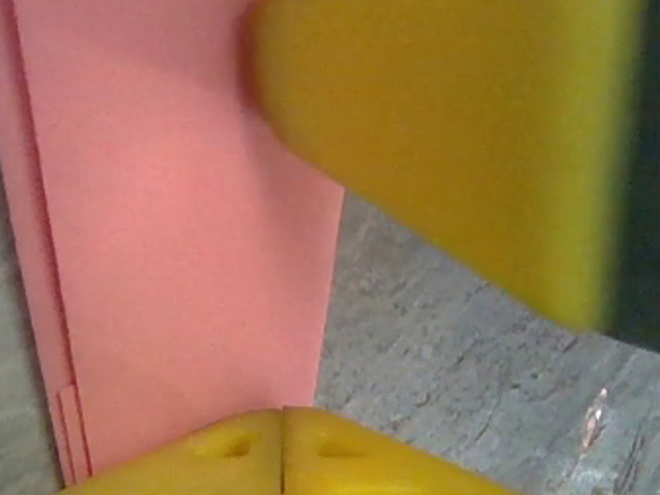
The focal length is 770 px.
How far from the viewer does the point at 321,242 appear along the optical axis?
0.337 ft

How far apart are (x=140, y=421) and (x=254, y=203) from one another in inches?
1.10

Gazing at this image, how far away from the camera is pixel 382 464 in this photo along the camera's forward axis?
7.9 centimetres

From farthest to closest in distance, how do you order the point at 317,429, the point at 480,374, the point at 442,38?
1. the point at 480,374
2. the point at 317,429
3. the point at 442,38

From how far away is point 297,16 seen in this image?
0.236 ft

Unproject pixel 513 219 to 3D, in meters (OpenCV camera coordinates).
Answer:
(0.015, -0.002, 0.064)

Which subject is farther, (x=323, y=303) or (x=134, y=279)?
(x=323, y=303)

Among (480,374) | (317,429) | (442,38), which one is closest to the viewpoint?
(442,38)

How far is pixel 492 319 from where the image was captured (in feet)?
0.46

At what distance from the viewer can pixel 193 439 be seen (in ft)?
0.27

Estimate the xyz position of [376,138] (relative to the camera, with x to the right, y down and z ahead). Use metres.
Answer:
(0.004, -0.010, 0.071)

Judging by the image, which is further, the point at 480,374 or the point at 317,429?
the point at 480,374

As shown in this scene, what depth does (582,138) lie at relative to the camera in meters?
0.06

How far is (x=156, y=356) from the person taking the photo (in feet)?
0.28

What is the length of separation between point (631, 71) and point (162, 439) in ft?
0.20

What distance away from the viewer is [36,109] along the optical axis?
69 mm

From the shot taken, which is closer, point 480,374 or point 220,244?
point 220,244

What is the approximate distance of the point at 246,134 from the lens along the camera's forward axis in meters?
0.09

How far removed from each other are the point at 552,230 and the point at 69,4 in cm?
4.8

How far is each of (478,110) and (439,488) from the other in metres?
0.04

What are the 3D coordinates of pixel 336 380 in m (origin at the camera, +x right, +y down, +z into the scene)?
(0.001, 0.018, 0.110)

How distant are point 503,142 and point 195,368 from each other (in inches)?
1.80

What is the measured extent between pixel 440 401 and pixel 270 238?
0.05 m
